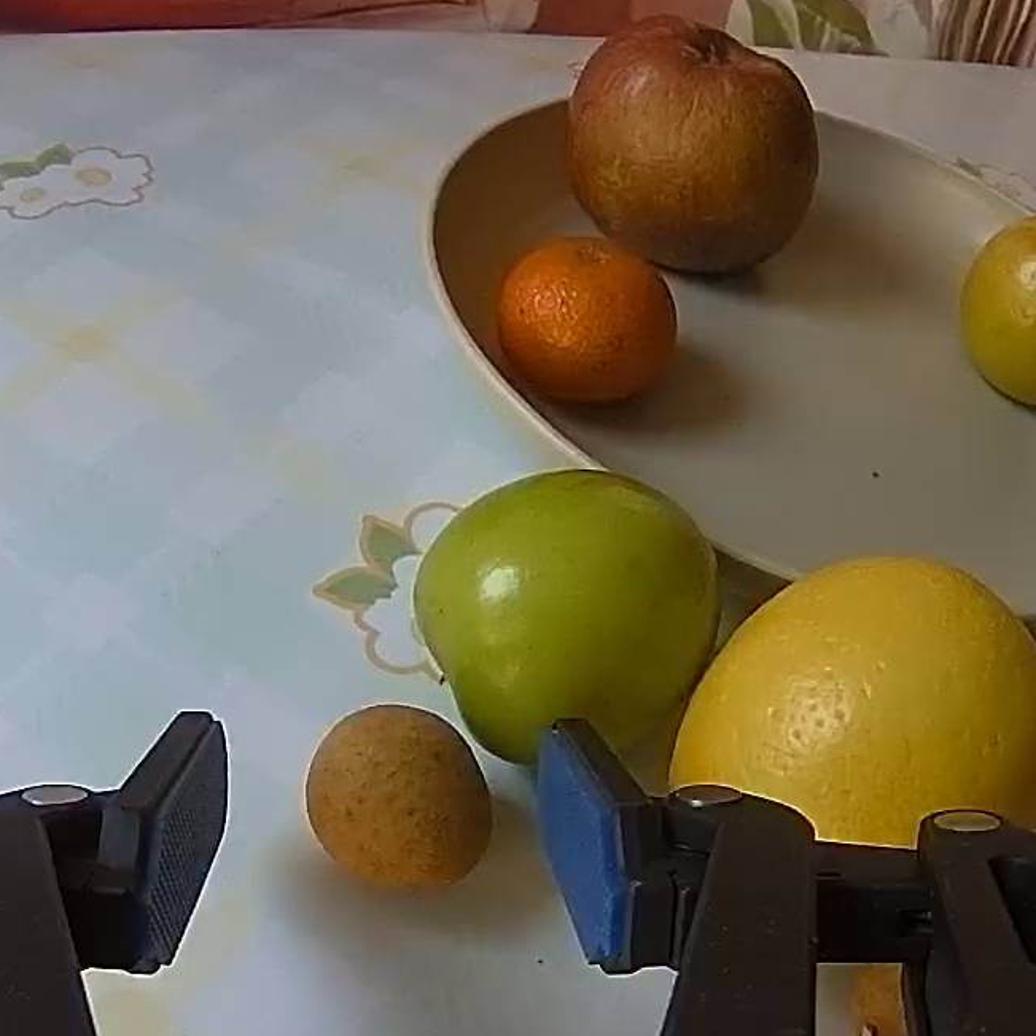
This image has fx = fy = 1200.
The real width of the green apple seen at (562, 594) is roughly 1.8 inches.
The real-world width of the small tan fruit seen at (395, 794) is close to 1.1 inches.
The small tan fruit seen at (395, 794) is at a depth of 6.4 inches.
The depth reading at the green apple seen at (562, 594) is 6.7 inches.
